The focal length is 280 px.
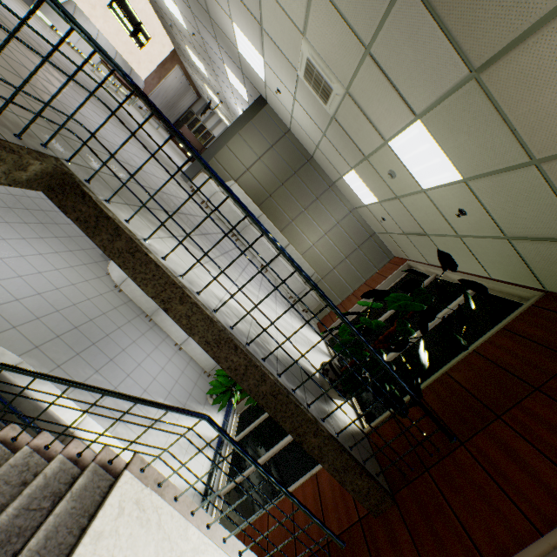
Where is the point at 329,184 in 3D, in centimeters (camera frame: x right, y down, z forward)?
(154, -282, 841)

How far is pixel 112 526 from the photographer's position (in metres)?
2.45

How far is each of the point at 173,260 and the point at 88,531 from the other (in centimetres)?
243

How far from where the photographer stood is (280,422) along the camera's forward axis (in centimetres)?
297

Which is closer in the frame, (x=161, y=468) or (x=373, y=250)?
(x=161, y=468)

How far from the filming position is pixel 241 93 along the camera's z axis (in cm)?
959

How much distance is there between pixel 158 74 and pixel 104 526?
59.3 ft

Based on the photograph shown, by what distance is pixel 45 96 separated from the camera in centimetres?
355

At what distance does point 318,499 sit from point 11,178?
5.02 meters

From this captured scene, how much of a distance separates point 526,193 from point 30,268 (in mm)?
8707

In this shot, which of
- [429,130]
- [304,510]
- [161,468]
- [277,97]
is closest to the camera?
[304,510]

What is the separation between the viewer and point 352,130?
5.06 meters

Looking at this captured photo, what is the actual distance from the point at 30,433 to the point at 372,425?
14.8ft

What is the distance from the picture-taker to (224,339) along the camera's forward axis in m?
2.80

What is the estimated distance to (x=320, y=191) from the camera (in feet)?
27.7

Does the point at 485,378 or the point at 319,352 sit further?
the point at 319,352

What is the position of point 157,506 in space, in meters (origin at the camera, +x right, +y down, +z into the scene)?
(-1.25, 2.36, 2.88)

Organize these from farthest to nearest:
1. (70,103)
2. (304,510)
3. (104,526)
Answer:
(70,103), (304,510), (104,526)

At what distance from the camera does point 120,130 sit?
19.6 feet

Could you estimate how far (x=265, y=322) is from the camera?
425 cm

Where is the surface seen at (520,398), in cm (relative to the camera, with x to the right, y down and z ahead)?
(268, 133, 309)

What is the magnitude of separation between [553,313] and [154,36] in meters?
16.9

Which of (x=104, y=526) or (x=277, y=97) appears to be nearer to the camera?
(x=104, y=526)
